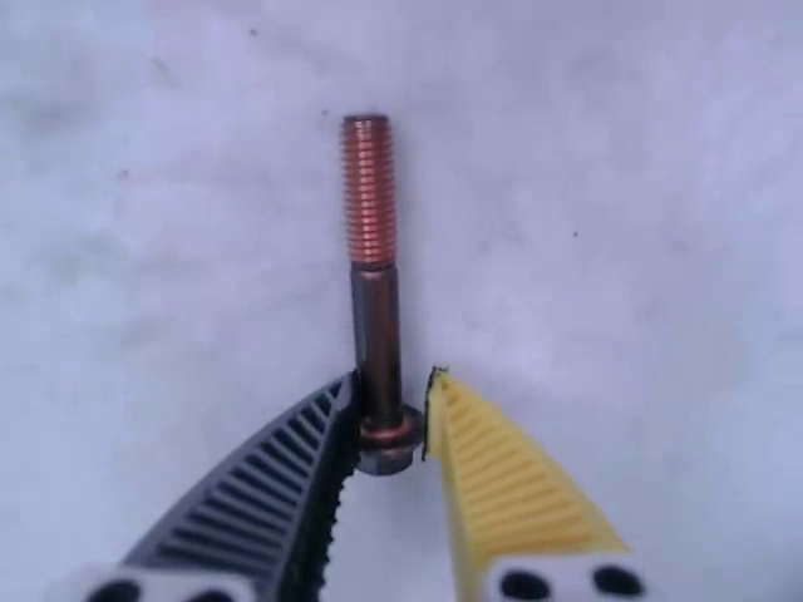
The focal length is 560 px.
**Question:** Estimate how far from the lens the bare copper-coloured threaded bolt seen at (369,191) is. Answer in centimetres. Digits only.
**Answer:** 11.6

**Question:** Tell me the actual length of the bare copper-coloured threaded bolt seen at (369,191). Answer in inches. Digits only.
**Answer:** 1.2

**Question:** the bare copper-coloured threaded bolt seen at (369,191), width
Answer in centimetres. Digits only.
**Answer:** 1.0

